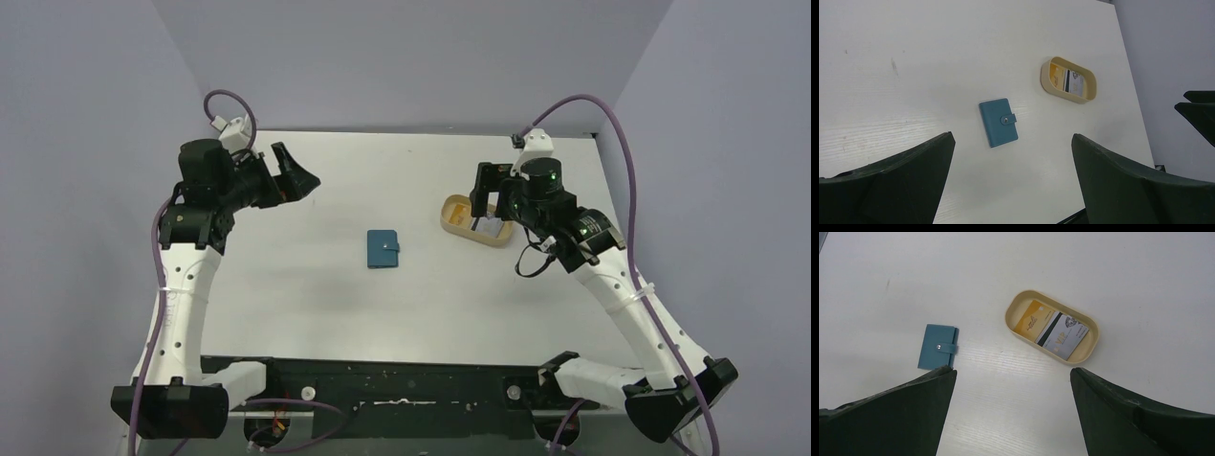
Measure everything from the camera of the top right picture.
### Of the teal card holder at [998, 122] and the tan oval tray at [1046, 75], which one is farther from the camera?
the tan oval tray

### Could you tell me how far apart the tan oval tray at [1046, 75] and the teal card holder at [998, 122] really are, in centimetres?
19.0 cm

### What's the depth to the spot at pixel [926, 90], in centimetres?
41.6 cm

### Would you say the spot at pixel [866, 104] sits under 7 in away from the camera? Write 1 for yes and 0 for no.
0

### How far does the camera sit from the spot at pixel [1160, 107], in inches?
31.0 in

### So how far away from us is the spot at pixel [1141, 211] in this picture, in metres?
0.064 m

